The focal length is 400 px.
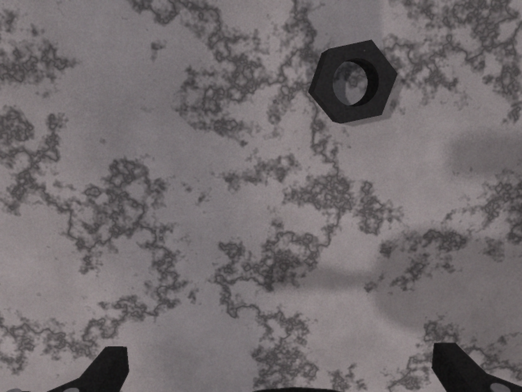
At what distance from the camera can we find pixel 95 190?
23.9 centimetres

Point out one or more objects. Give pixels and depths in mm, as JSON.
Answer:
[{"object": "nut", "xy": [375, 81], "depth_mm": 216}]

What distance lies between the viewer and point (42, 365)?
0.868 ft

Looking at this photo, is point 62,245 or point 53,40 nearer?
point 53,40

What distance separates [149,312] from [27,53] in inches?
6.54

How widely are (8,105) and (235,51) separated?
0.428ft

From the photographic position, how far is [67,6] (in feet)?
0.706

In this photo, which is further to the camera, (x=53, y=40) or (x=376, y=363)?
(x=376, y=363)

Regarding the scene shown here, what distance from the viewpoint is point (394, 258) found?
0.841ft

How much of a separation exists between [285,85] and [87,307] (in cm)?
18.4

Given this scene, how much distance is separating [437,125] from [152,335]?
220 mm

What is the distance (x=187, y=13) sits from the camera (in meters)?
0.218

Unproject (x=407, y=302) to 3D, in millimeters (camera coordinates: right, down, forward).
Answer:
(95, 69, 264)

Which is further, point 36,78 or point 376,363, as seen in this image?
point 376,363

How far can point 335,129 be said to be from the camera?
0.774ft

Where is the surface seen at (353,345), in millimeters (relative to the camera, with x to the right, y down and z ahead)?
(62, 100, 270)

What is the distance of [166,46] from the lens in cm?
22.2

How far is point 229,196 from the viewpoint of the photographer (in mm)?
243
